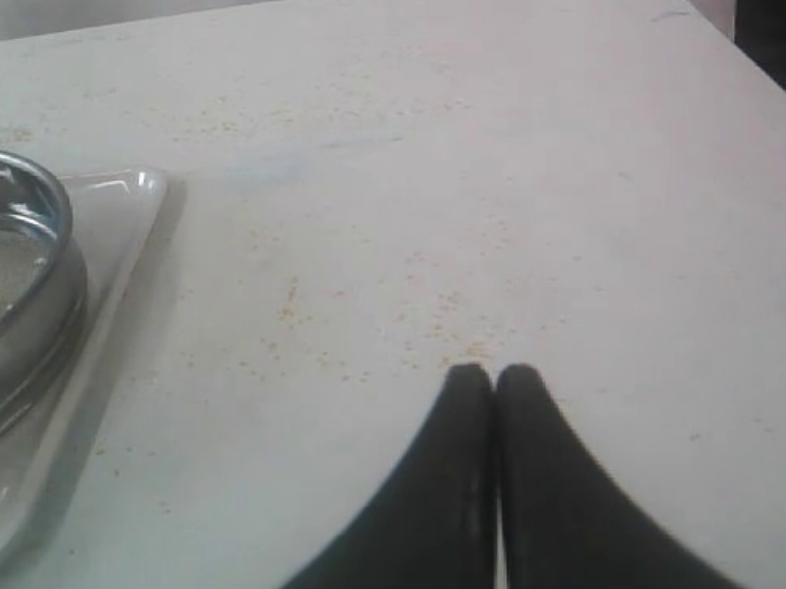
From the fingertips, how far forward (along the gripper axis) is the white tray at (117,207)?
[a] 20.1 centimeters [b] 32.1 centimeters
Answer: b
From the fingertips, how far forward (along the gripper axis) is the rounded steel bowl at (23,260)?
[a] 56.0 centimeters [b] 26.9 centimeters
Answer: b
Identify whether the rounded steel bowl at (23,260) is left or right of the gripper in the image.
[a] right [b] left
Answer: b
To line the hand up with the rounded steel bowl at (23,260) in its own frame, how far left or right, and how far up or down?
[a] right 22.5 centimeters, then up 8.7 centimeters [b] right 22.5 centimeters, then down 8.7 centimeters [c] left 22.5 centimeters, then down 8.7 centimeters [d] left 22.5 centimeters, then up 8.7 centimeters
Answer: c
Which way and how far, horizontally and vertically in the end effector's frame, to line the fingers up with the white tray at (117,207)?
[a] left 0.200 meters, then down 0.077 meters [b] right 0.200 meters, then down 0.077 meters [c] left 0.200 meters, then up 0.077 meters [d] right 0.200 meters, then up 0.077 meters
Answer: a
